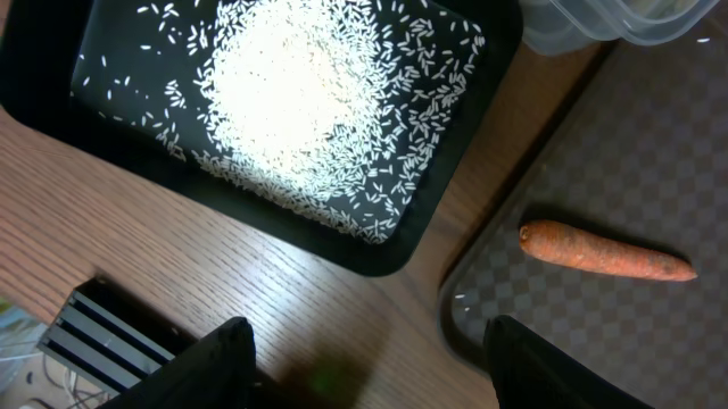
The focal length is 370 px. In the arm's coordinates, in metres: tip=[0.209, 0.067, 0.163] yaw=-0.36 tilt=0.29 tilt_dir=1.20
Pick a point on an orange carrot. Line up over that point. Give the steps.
Orange carrot: pixel (557, 243)
Going straight down, the gripper lands at: (365, 212)
Offset right in the image: about 0.126 m
Offset up in the image: about -0.014 m
Image right, in the arm's axes = (cos(yaw), sin(yaw)) = (cos(-0.36), sin(-0.36)) = (0.936, -0.352)
Image up, in the arm's axes = (-sin(yaw), cos(yaw)) = (0.352, 0.936)
Move = offset right * image right + offset up * image up = 0.126 * (0.936, -0.352) + (-0.014) * (0.352, 0.936) = (0.113, -0.057) m
Target = tip + move = (0.209, 0.067) + (0.113, -0.057) = (0.322, 0.010) m
Distance to move = sqrt(0.113^2 + (-0.057)^2) = 0.127 m
Lined up before the move (within 0.02 m)? 0.127 >= 0.02, so no
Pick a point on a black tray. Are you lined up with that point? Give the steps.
Black tray: pixel (43, 34)
Going straight down, the gripper lands at: (365, 212)
Offset right in the image: about -0.200 m
Offset up in the image: about 0.114 m
Image right, in the arm's axes = (cos(yaw), sin(yaw)) = (cos(-0.36), sin(-0.36)) = (0.936, -0.352)
Image up, in the arm's axes = (-sin(yaw), cos(yaw)) = (0.352, 0.936)
Move = offset right * image right + offset up * image up = -0.200 * (0.936, -0.352) + 0.114 * (0.352, 0.936) = (-0.147, 0.177) m
Target = tip + move = (0.209, 0.067) + (-0.147, 0.177) = (0.062, 0.244) m
Distance to move = sqrt((-0.147)^2 + 0.177^2) = 0.230 m
Lined up (within 0.02 m)? 0.230 >= 0.02, so no
